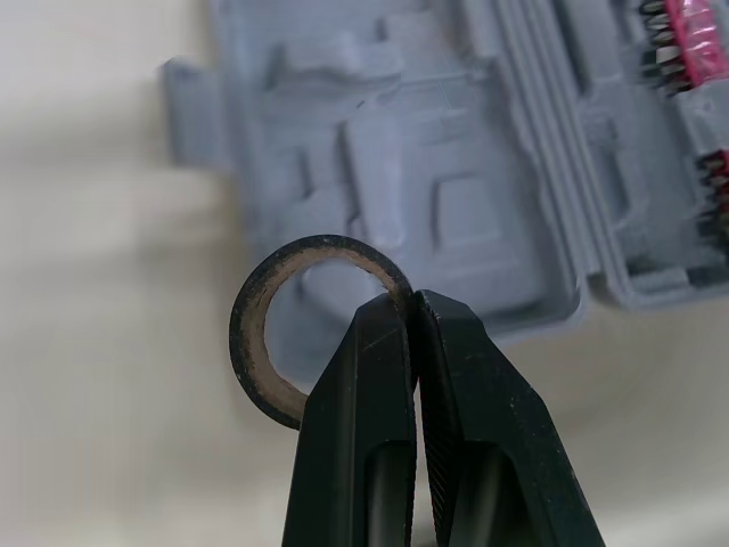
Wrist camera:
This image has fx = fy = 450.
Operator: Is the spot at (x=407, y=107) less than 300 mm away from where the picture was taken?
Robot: yes
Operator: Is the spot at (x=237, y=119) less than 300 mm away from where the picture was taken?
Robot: yes
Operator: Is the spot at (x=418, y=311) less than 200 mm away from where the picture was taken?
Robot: yes
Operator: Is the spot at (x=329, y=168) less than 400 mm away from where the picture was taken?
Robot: yes
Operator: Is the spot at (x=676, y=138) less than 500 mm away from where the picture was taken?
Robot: yes
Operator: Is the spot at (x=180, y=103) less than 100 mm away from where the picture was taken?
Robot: no
